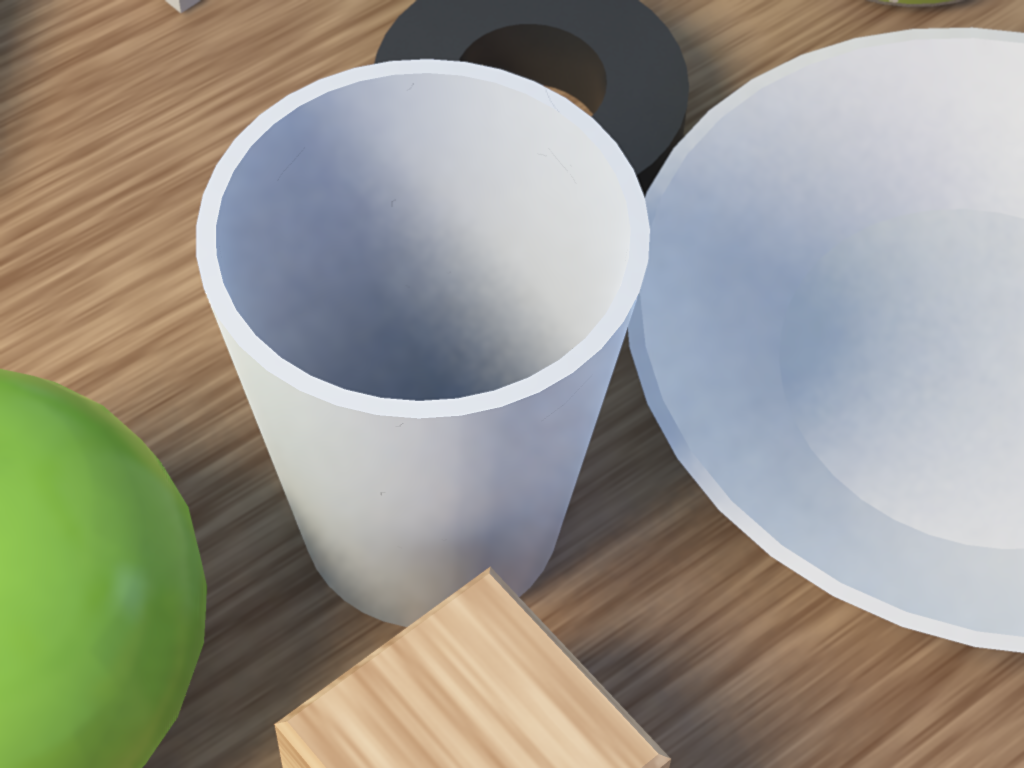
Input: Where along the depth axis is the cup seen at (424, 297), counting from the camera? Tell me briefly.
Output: 37.0 cm.
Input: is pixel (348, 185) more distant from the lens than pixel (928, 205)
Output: no
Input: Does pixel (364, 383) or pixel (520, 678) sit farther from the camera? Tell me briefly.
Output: Farther: pixel (364, 383)
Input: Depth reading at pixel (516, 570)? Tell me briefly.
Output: 36.1 cm, roughly.
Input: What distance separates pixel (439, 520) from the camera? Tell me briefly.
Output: Roughly 32.7 cm.
